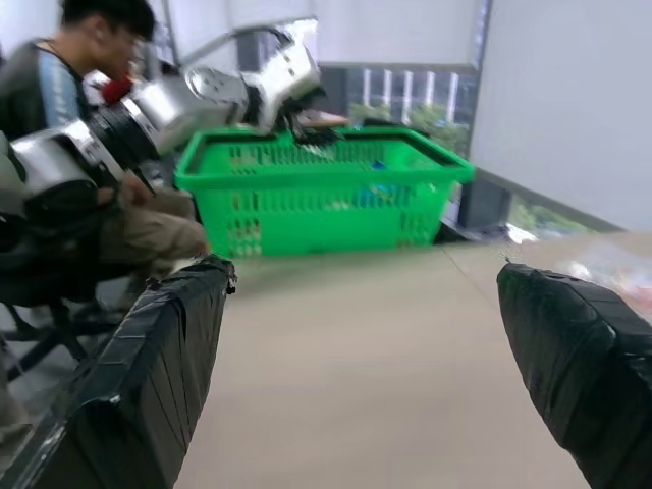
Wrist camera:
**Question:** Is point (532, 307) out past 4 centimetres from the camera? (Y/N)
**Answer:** Y

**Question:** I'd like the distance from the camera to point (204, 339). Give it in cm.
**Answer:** 8.2 centimetres

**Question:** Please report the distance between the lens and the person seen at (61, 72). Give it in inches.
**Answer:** 36.8 inches

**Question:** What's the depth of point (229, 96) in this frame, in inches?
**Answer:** 15.4 inches

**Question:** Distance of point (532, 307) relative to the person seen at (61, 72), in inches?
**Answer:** 45.3 inches

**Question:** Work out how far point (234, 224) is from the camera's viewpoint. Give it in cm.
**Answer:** 50.3 centimetres

